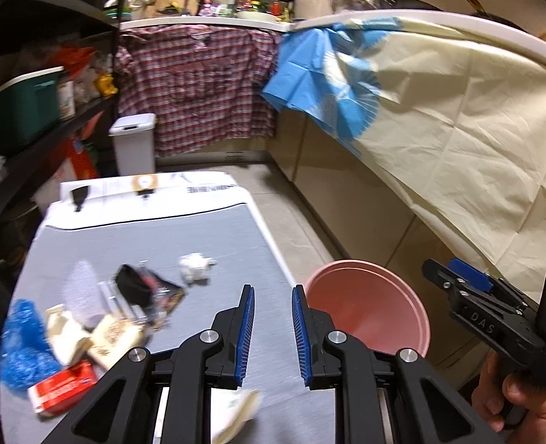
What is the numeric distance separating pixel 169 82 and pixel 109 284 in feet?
3.302

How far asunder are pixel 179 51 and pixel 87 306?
3.579 feet

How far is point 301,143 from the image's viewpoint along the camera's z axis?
94.1 cm

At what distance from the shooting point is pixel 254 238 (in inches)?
15.30

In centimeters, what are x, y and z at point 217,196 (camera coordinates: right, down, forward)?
(-11.2, -5.3, 47.1)

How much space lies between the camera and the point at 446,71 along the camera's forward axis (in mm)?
282

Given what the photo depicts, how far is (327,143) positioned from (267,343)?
0.691 metres

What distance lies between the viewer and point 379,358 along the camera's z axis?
0.068m

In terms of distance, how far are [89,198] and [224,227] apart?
1.027ft

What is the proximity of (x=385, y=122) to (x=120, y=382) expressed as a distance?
1.863 feet

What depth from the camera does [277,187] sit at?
1201 millimetres

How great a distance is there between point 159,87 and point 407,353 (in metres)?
1.207

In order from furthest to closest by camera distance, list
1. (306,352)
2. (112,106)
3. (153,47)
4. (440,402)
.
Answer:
1. (112,106)
2. (153,47)
3. (306,352)
4. (440,402)

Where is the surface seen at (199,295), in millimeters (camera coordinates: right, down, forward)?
(-97, 96, 292)

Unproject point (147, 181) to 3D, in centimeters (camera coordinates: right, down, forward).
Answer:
(-26.7, -8.8, 45.1)

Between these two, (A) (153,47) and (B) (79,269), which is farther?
(A) (153,47)

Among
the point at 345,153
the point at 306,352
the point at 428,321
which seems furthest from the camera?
the point at 345,153

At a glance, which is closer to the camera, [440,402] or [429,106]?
[440,402]

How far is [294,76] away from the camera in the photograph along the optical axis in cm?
75.7

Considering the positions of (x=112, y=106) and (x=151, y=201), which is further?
(x=112, y=106)

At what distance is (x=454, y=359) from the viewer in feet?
1.112

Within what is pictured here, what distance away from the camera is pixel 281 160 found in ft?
3.745

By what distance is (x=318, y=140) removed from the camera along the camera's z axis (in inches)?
32.35
